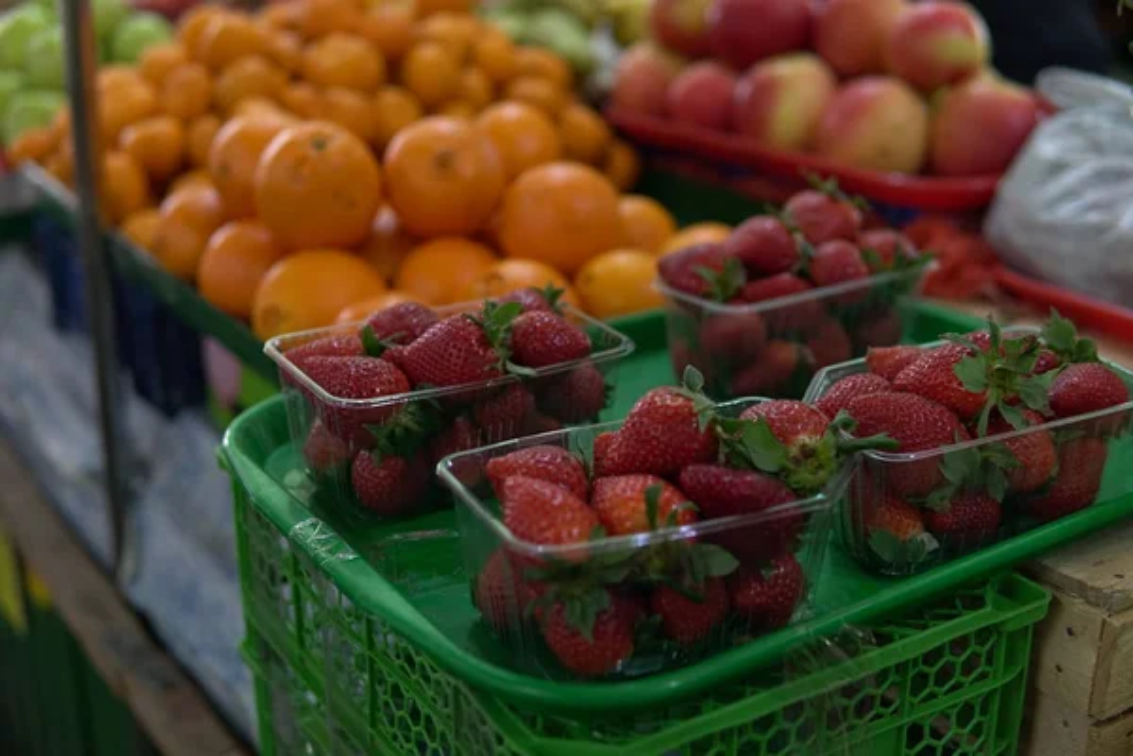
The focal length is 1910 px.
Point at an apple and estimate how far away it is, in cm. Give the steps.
Position in the image: (980, 127)
Opposite edges: (931, 165), (1030, 91)
Size in pixels = √((1030 - 931)² + (165 - 91)²) = 124 px
Real size ≈ 8.2 cm
Depth = focal length × real size / size in pixels = 1910 × 8.2 / 124 = 126.3 cm
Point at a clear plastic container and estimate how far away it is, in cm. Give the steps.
Position in the image: (635, 554)
Opposite edges: (465, 558), (820, 569)
Size in pixels = √((820 - 465)² + (569 - 558)²) = 355 px
Real size ≈ 13.6 cm
Depth = focal length × real size / size in pixels = 1910 × 13.6 / 355 = 73.2 cm
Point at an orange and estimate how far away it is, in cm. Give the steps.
Position in the image: (310, 292)
Opposite edges: (252, 312), (372, 269)
Size in pixels = √((372 - 252)² + (312 - 269)²) = 127 px
Real size ≈ 7.7 cm
Depth = focal length × real size / size in pixels = 1910 × 7.7 / 127 = 115.8 cm
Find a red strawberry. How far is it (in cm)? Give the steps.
Position in the image: (541, 469)
Opposite edges: (488, 463), (584, 473)
Size in pixels = √((584 - 488)² + (473 - 463)²) = 97 px
Real size ≈ 3.8 cm
Depth = focal length × real size / size in pixels = 1910 × 3.8 / 97 = 74.8 cm
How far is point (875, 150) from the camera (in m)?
1.292
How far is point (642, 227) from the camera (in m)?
1.289
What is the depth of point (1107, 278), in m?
1.161
